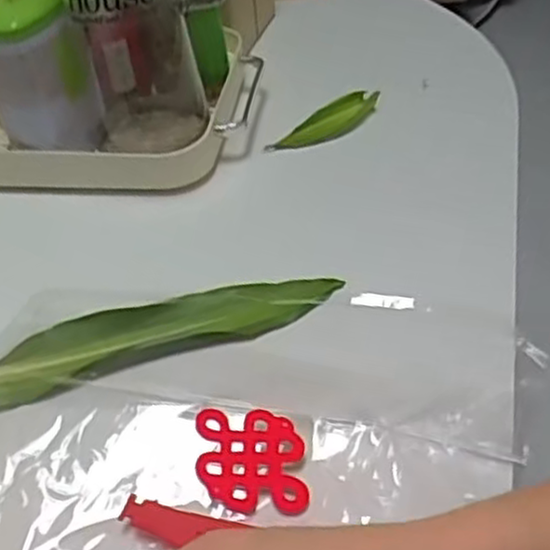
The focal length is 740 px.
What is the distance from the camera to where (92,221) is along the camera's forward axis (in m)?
0.713

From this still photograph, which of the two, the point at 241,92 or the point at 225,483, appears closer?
the point at 225,483

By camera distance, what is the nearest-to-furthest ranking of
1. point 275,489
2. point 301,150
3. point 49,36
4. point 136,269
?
point 275,489 < point 49,36 < point 301,150 < point 136,269

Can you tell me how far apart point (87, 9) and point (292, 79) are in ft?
0.796

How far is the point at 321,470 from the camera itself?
0.436m

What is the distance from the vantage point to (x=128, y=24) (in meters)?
0.653

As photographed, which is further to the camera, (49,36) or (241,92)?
(241,92)

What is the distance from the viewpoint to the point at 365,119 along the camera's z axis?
0.683 meters

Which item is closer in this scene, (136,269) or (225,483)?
(225,483)

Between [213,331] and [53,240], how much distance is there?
0.290 meters

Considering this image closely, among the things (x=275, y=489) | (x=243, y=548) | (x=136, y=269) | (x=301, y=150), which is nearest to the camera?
(x=243, y=548)

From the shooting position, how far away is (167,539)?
40.6 cm

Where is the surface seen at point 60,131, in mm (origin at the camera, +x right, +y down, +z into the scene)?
(-185, -123, 642)

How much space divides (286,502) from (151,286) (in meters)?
0.400

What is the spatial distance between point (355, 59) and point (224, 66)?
129 millimetres

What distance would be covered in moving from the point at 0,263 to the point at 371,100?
0.409 meters

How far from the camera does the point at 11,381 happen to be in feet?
1.611

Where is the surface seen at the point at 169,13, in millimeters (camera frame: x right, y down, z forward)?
(-89, -219, 635)

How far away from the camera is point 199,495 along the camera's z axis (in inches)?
16.77

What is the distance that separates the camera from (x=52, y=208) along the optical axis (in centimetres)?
70.3

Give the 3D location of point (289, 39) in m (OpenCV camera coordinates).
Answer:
(0.014, -0.222, 0.715)

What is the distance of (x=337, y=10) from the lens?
706 mm

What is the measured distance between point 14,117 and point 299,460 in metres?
0.389
